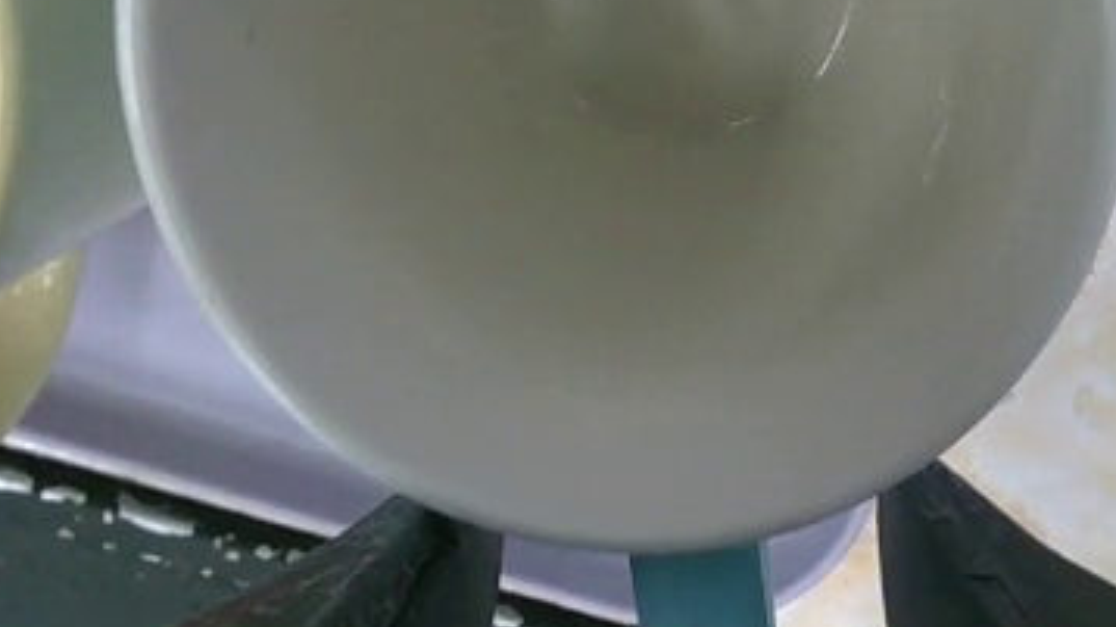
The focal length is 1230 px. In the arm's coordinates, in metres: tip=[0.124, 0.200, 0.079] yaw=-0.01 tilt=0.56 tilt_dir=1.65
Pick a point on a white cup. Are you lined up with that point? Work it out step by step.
White cup: at (631, 57)
Going straight down, the gripper lands at: (692, 475)
Gap right in the picture ≈ -0.012 m
Gap up in the picture ≈ 0.045 m
Picture right, in the arm's axes = (cos(yaw), sin(yaw)) = (cos(-0.01), sin(-0.01)) = (1.000, -0.010)
Picture up, in the arm's axes = (-sin(yaw), cos(yaw)) = (0.010, 1.000)
Move = gap right × picture right + gap up × picture up = -0.012 × (1.000, -0.010) + 0.045 × (0.010, 1.000) = (-0.012, 0.045) m
New position = tip + move = (0.124, 0.200) + (-0.012, 0.045) = (0.112, 0.245) m
Length of the move = √((-0.012)² + 0.045²) = 0.047 m
Lined up (within 0.02 m)? 0.047 ≥ 0.02, so no
